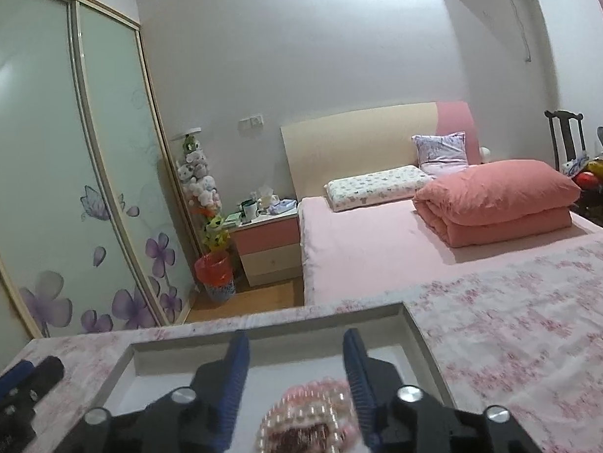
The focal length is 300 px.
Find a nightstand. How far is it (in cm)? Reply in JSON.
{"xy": [269, 242], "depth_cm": 202.7}
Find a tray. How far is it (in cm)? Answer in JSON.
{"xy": [304, 351], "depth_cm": 30.8}
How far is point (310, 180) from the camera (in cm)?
212.8
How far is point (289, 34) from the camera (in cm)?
176.5
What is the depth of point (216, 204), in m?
2.12
